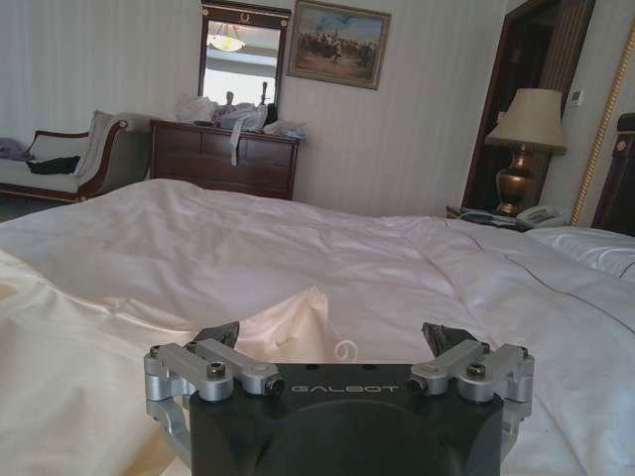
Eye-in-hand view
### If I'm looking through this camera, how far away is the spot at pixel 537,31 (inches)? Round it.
123

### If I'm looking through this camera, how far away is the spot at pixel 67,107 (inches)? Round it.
137

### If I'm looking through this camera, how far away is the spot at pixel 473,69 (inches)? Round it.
133

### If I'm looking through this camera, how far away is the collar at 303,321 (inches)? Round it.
21

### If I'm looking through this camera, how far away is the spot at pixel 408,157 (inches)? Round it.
141

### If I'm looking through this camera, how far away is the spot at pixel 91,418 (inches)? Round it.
14

